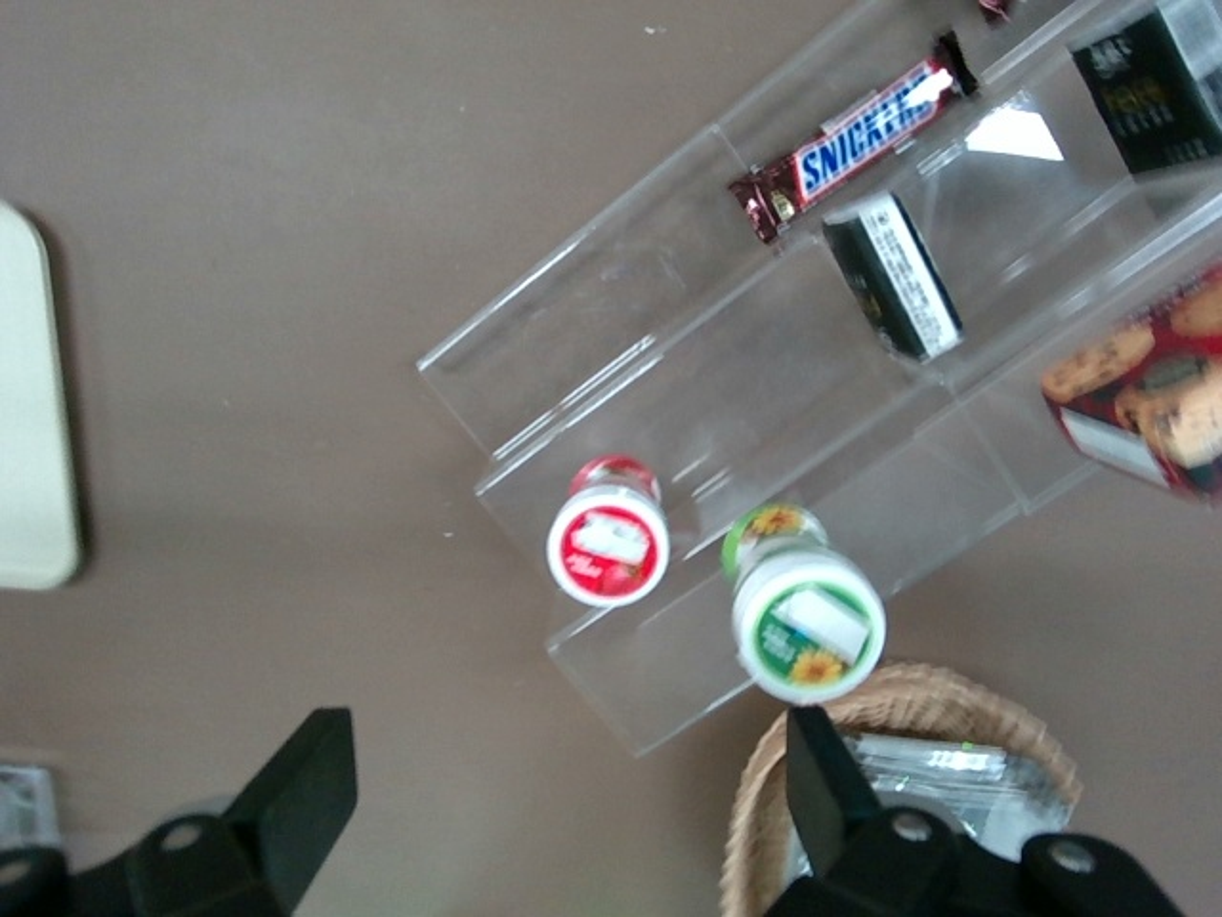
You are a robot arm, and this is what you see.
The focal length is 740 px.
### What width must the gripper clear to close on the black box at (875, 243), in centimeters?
~3.8 centimetres

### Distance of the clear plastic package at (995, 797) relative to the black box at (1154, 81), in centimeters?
~41.4 centimetres

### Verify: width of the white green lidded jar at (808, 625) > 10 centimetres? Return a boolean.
false

